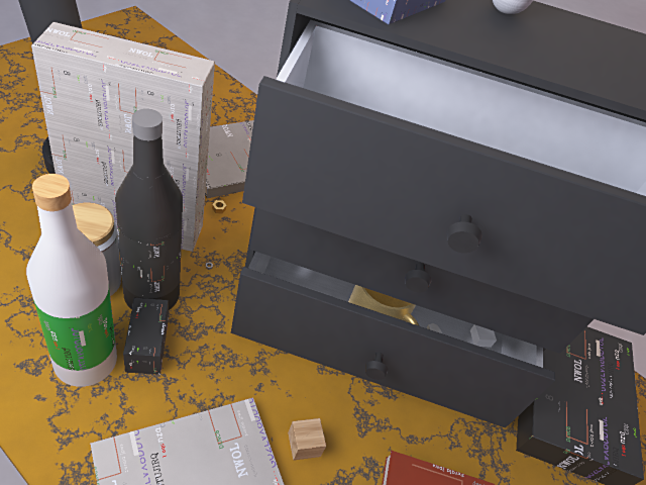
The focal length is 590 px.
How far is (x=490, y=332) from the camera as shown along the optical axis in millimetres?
843

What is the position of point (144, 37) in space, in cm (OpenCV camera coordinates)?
(-37.1, -42.6, 120.3)

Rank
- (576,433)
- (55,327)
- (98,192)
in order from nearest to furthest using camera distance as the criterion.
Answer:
(55,327) < (576,433) < (98,192)

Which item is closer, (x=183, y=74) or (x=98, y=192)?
(x=183, y=74)

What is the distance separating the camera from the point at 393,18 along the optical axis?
0.521 m

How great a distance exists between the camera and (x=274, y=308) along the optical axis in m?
0.712

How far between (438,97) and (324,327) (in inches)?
11.80

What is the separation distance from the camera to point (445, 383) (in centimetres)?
73.3

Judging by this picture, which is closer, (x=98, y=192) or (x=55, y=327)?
(x=55, y=327)

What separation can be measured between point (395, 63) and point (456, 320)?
43.0cm

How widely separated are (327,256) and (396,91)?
19.4 cm

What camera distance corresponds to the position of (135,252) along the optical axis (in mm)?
682

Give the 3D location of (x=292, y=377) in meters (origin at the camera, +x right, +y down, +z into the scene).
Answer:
(-0.040, 0.176, 0.764)

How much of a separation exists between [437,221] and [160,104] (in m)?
0.365

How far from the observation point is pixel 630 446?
749 mm

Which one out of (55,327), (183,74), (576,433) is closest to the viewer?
(55,327)

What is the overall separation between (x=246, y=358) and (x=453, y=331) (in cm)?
30.2

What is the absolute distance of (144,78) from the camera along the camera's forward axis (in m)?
0.651

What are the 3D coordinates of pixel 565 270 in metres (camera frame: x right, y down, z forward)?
(0.203, 0.023, 0.502)

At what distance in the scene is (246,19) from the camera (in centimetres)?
277.0

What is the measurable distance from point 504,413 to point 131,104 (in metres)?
0.593

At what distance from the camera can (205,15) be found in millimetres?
2722
